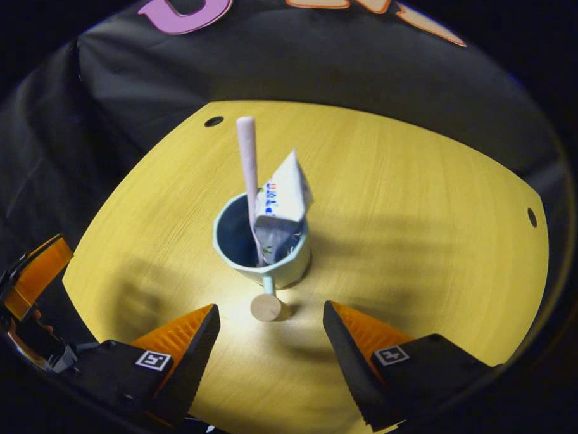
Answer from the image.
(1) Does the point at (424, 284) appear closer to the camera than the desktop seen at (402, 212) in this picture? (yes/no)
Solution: Yes
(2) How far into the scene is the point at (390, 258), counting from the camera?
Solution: 24cm
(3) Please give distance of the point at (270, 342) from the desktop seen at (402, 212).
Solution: 28cm
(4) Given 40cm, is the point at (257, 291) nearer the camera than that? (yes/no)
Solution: Yes
